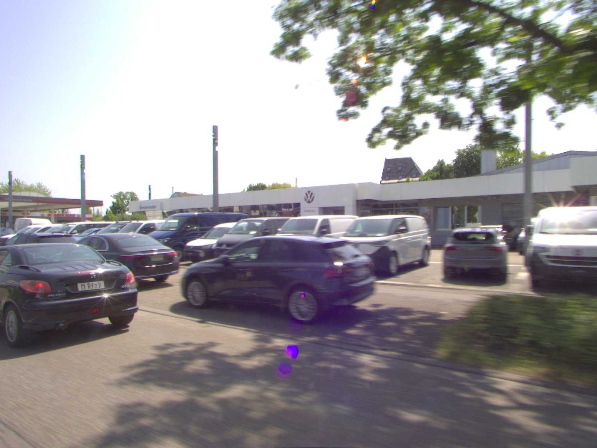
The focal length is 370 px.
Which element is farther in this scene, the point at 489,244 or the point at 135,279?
the point at 489,244

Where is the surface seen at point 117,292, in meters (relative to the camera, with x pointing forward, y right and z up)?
(5.26, -2.54, -0.92)

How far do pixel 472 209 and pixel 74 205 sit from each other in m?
62.6

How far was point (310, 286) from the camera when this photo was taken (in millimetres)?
6235

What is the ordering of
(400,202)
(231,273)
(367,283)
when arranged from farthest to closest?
(400,202) → (231,273) → (367,283)

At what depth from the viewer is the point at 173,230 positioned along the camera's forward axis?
1760cm

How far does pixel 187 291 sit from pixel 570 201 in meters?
22.1

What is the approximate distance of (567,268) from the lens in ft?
25.9

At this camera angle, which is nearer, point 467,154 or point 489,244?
point 489,244

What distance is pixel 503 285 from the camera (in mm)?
9426

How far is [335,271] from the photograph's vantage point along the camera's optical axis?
597 centimetres

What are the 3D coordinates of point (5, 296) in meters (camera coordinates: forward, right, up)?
(5.29, -4.08, -0.98)

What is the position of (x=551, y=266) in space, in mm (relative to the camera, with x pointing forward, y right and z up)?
(8120, 5797, -941)

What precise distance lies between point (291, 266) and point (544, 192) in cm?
1990

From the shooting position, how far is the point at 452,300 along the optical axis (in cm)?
761

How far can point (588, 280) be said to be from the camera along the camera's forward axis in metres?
7.90

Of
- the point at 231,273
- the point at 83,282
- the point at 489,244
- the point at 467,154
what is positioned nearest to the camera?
the point at 83,282

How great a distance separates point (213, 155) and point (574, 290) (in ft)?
62.9

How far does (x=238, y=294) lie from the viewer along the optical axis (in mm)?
6938

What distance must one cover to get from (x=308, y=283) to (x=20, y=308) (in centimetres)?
394

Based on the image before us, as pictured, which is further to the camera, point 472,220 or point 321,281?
point 472,220

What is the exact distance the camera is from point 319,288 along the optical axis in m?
5.96

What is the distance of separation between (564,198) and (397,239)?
15.1 meters
